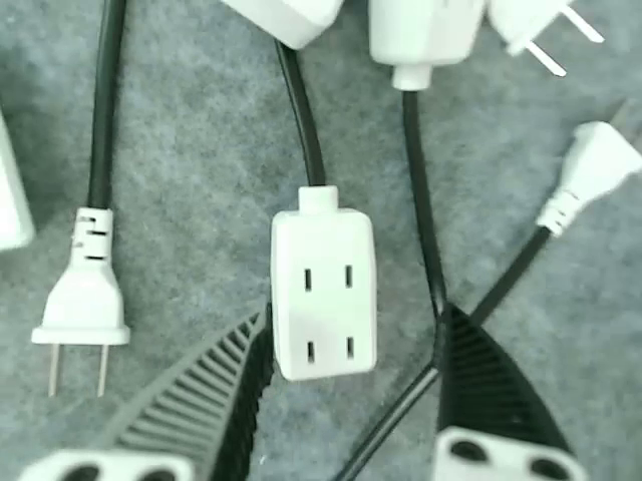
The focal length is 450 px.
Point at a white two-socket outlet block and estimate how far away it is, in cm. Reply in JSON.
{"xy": [323, 296], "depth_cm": 13.3}
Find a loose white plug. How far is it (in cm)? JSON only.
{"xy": [85, 306], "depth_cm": 12.7}
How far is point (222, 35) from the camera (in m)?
0.13
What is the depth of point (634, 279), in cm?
18.0
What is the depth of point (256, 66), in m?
0.14
